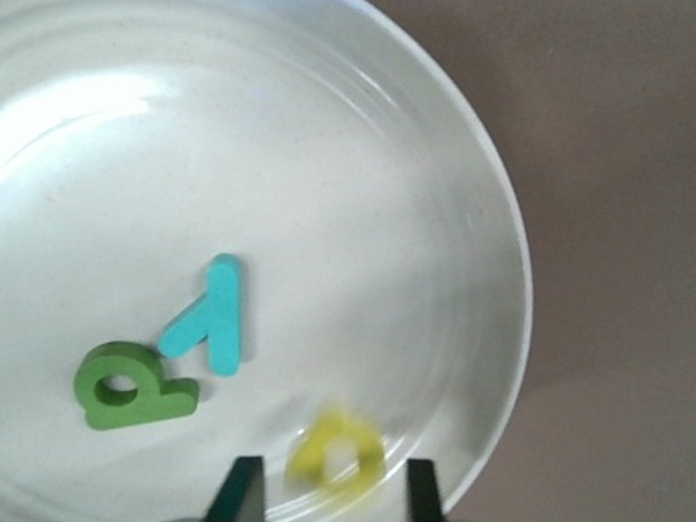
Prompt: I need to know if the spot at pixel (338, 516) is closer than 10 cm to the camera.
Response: no

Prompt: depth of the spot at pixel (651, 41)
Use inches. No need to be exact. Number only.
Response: 7

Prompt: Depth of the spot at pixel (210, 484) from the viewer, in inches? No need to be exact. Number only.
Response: 8

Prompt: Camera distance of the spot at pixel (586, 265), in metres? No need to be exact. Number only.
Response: 0.19

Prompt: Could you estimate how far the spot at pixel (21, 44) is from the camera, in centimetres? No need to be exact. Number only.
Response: 15

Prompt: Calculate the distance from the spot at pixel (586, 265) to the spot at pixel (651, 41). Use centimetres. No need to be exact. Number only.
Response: 7

